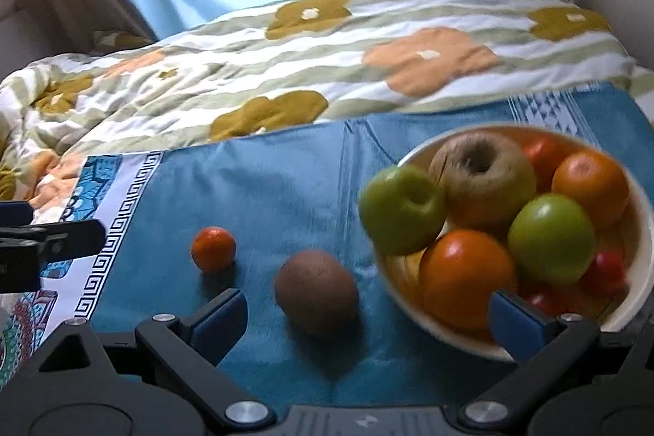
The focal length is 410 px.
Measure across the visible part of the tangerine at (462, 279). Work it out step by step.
Actual span ≈ 5.6 cm
Edge pixels: (435, 317), (493, 238)
Span in the image = √((493 - 435)² + (317 - 238)²) = 98 px
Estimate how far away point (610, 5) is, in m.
0.999
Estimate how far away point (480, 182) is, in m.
0.245
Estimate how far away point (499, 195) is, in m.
0.241
